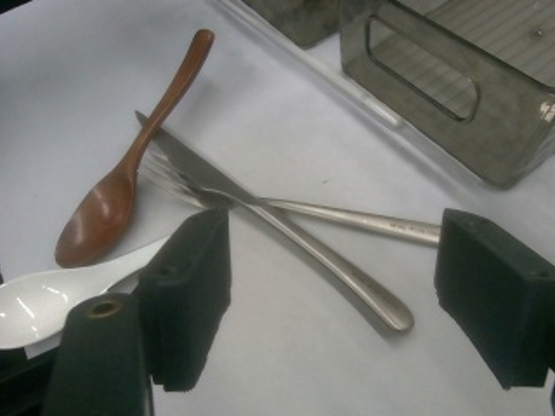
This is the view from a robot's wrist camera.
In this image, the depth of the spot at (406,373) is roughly 174 millimetres.
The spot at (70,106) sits 318 millimetres from the camera.
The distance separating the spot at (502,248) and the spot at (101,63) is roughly 361 millimetres.
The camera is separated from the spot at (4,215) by 271 millimetres.
